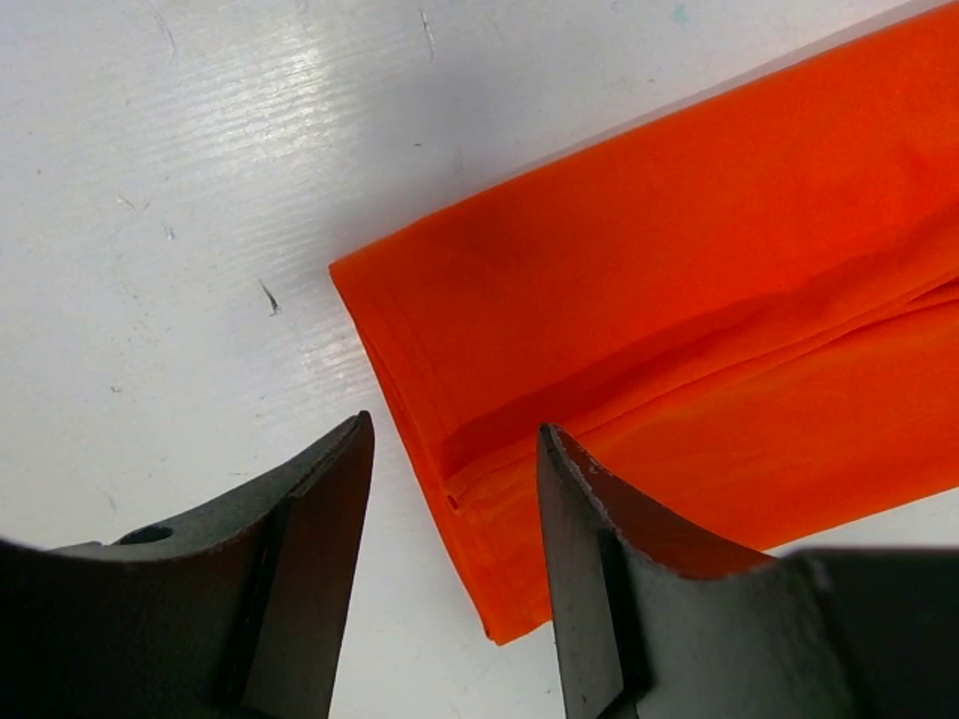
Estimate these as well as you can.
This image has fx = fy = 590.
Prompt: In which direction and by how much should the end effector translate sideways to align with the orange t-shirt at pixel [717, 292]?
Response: 0.100 meters right

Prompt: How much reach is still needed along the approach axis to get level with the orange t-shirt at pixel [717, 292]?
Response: 0.090 meters

